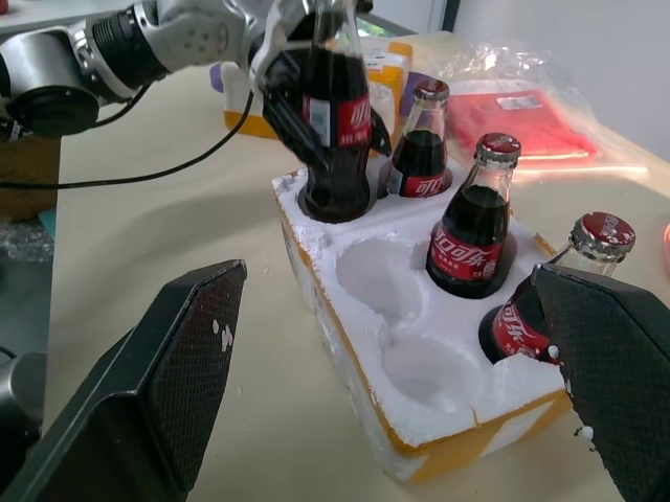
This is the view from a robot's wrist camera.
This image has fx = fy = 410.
**Question:** I'd like the distance from the camera to pixel 478,316.
A: 59.4 centimeters
B: 29.2 centimeters
**Answer:** B

**Question:** Tell me how far into the scene pixel 117,360 sits, measured from the camera.
A: 38.0 centimeters
B: 20.7 centimeters
C: 11.2 centimeters
D: 6.1 centimeters
**Answer:** D

**Question:** Which is closer to the camera if you compare pixel 389,59 and pixel 627,238?
A: pixel 627,238
B: pixel 389,59
**Answer:** A

